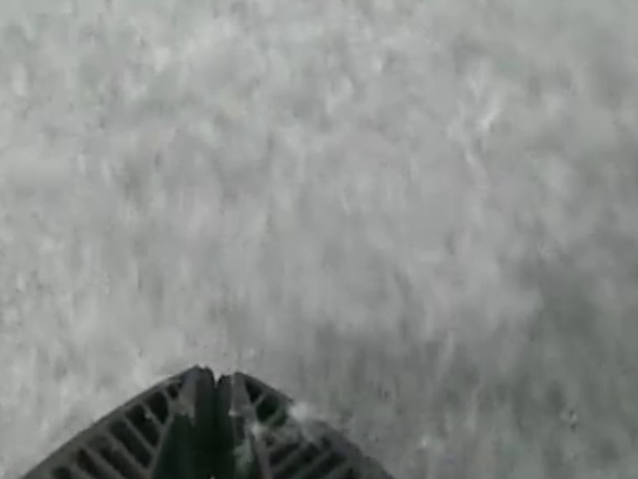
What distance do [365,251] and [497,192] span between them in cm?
3.2

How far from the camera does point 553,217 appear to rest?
0.540ft

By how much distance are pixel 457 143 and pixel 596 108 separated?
32 mm

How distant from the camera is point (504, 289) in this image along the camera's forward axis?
6.27 inches

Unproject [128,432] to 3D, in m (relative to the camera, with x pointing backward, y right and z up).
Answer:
(-0.109, -0.028, -0.028)

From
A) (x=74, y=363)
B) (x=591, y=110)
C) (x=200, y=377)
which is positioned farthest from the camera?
(x=591, y=110)

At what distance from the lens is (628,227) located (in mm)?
164

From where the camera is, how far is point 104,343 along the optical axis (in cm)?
15.4

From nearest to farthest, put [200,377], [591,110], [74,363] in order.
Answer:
[200,377] → [74,363] → [591,110]

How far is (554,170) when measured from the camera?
0.168 metres

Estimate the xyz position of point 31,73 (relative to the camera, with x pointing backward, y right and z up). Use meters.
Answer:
(-0.174, -0.067, 0.039)

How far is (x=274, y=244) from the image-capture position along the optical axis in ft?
0.531

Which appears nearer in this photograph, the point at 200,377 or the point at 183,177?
the point at 200,377

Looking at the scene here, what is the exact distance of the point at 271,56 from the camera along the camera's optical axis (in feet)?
0.580

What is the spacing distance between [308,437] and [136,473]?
2.6 cm

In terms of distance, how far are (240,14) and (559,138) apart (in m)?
0.078

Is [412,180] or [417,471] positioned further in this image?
[412,180]

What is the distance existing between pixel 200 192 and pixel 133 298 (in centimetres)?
2.7

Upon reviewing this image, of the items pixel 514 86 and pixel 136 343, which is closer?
pixel 136 343

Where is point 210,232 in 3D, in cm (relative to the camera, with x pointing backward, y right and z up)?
(-16.2, -2.3, 0.1)

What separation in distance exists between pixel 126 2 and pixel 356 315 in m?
0.093

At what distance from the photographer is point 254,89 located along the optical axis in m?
0.174

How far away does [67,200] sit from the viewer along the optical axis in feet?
0.538
